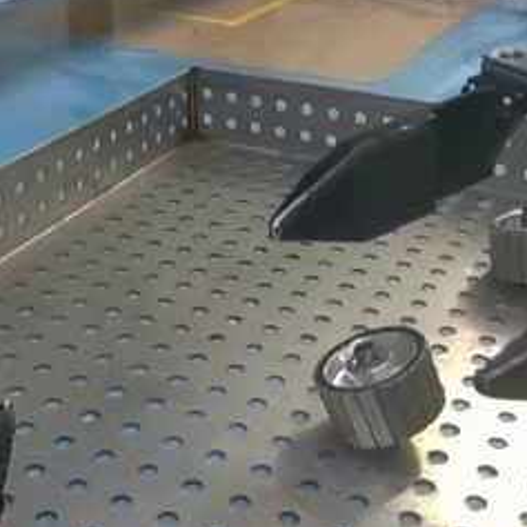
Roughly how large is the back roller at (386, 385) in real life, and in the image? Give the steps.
Actual span ≈ 3.4 cm
Edges: (327, 410), (434, 365)
Apparent span = √((434 − 327)² + (410 − 365)²) = 116 px
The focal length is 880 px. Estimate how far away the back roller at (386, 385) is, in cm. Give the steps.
Distance = focal length × actual span ÷ apparent span = 880 × 3.4 ÷ 116 = 25.8 cm
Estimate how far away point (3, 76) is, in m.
0.604
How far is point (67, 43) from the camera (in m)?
0.681
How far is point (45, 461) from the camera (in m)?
0.269
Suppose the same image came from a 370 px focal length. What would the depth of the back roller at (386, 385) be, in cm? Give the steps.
Distance = focal length × actual span ÷ apparent span = 370 × 3.4 ÷ 116 = 10.8 cm
